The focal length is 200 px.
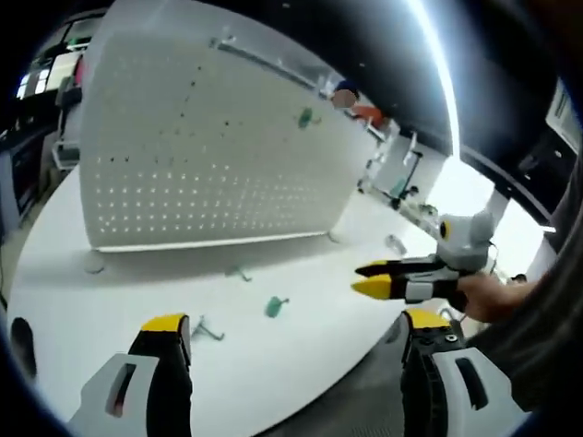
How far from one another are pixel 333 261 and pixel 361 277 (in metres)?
0.095

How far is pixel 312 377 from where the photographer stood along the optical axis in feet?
0.723

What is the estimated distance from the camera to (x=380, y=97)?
3.287 meters

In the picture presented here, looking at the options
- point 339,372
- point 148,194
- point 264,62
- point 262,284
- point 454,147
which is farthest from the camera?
point 454,147

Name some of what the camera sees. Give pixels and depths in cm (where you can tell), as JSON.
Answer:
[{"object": "grey metal hook", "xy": [208, 330], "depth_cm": 23.2}, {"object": "white pegboard plate", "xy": [208, 146], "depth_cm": 28.7}, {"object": "white table", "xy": [88, 321]}]

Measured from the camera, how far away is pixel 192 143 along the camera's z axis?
0.877 feet

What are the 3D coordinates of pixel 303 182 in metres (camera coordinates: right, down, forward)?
(0.028, -0.089, 0.474)

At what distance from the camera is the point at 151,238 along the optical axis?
0.999 ft

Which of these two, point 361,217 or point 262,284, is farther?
point 361,217

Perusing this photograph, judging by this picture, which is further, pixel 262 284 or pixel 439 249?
pixel 262 284

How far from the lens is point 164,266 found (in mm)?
296

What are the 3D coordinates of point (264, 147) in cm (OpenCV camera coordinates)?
(-5.2, -13.4, 35.5)

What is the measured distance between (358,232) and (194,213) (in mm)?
686

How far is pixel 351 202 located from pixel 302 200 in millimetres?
890

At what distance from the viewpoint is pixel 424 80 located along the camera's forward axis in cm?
203.5

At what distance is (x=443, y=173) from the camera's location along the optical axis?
3.956m

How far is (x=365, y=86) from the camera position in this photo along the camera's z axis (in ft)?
10.166

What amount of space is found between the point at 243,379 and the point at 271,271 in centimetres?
24.5
